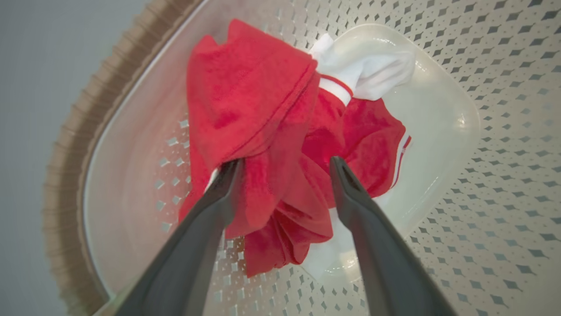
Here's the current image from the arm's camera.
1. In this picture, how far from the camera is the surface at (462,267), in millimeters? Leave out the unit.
159
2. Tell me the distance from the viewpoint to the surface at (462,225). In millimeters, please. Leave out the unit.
178
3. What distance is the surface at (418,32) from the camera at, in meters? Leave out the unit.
0.200
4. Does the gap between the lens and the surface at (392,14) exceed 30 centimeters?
no
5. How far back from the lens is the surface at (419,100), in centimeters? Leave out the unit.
22.8
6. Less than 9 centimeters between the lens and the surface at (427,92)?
no
